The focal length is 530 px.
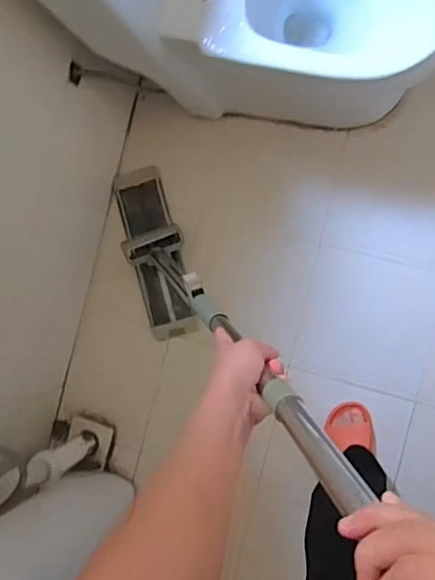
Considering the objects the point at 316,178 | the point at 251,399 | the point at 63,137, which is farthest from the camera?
the point at 316,178

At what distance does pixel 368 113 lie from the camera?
1.16m

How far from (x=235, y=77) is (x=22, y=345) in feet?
2.45

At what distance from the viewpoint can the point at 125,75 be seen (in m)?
1.19

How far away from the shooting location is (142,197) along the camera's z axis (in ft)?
4.32

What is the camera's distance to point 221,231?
1.27 metres

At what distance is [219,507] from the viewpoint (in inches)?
16.32

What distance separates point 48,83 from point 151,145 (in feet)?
0.99

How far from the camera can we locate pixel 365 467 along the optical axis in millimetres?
1173

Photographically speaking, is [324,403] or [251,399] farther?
[324,403]

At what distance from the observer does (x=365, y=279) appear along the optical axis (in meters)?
1.21

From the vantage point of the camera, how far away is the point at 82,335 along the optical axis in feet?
4.50

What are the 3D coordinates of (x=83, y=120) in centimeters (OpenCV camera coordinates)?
(-27.7, -36.4, 114.4)

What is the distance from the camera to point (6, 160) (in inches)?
40.02

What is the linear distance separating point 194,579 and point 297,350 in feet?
3.00

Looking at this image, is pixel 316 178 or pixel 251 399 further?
pixel 316 178

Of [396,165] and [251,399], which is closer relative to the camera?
[251,399]

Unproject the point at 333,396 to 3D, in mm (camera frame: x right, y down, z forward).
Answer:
(281, 249, 1239)

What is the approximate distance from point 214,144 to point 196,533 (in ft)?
3.32

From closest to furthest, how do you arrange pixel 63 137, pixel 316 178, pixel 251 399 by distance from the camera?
pixel 251 399 → pixel 63 137 → pixel 316 178

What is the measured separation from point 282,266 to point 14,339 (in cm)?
60.0

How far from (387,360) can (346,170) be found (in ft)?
1.49

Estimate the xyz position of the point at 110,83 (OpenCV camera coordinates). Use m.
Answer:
(-0.232, -0.464, 1.183)
